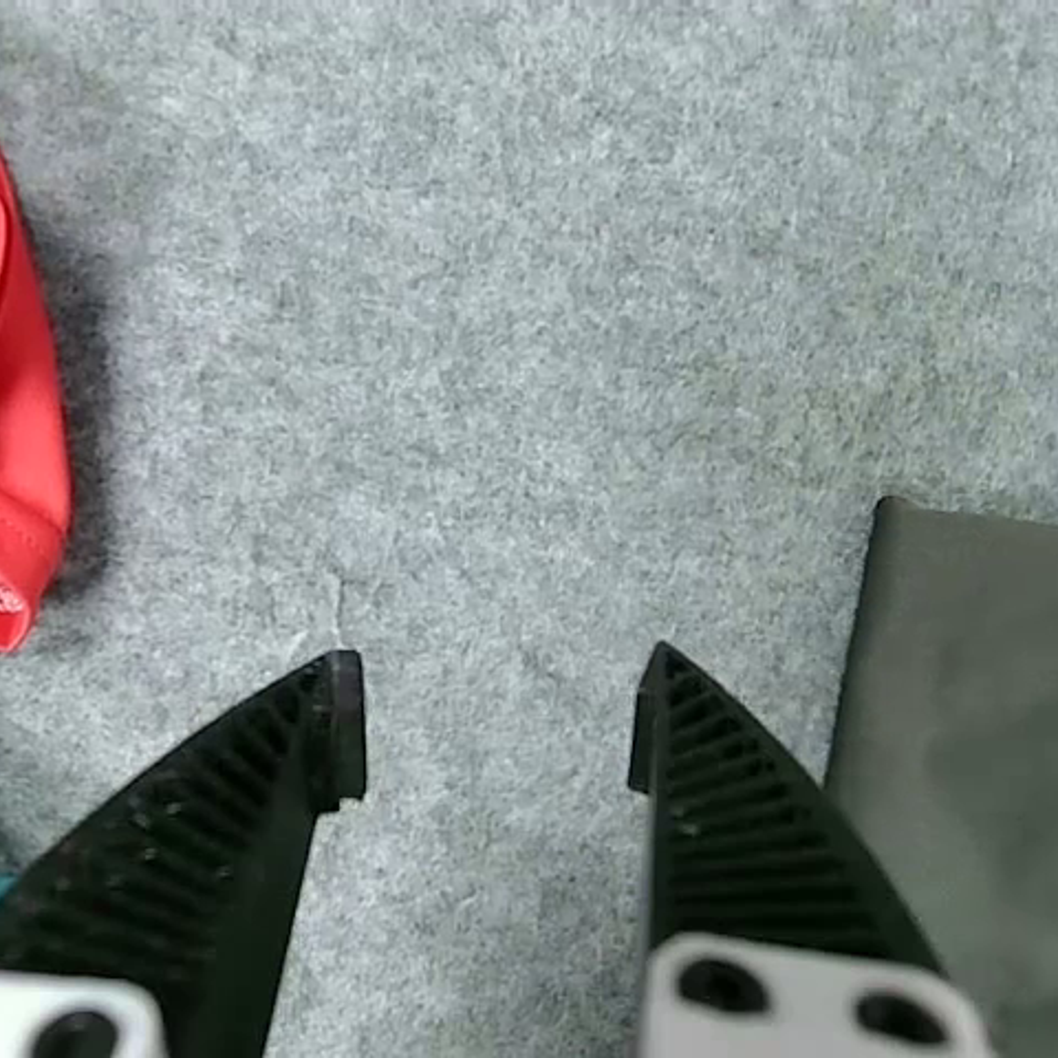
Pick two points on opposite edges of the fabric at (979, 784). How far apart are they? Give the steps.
True span ≈ 13.0 cm
Edge pixels: (979, 519), (979, 1001)
Apparent span = 1001 − 519 = 482 px
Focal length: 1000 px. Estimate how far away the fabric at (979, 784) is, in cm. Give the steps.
Depth = focal length × true span / apparent span = 1000 × 13.0 / 482 = 27.0 cm
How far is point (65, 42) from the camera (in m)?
0.225
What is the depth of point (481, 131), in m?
0.235
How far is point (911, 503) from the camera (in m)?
0.252
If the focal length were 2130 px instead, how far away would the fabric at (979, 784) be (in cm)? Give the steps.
Depth = focal length × true span / apparent span = 2130 × 13.0 / 482 = 57.4 cm
